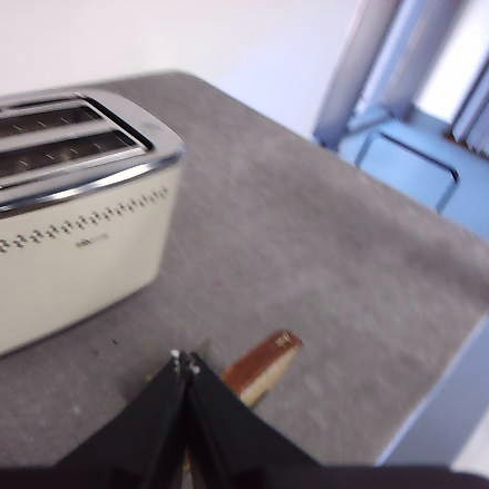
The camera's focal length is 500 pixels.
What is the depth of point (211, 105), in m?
1.019
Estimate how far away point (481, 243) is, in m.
0.814
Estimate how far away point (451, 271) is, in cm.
73.8
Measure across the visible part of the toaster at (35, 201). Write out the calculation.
Real size ≈ 22.1 cm
Opposite edges: (15, 97), (61, 328)
Apparent size = √((61 - 15)² + (328 - 97)²) = 236 px
